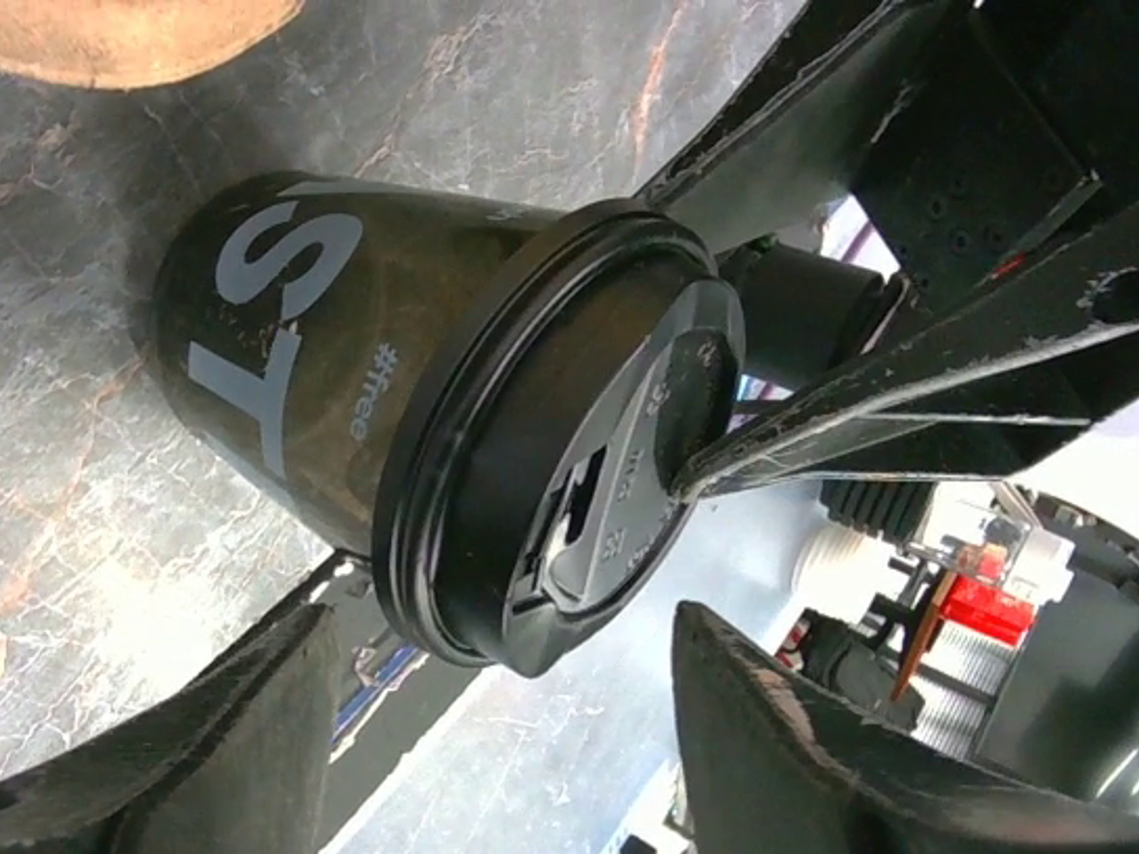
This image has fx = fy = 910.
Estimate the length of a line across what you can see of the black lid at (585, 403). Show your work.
Physical size ≈ 8.1 cm
Edges: (426, 643), (694, 241)
Apparent size = √((694 − 426)² + (643 − 241)²) = 483 px
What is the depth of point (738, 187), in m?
0.19
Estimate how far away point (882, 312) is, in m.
0.39
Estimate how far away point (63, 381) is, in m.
0.18
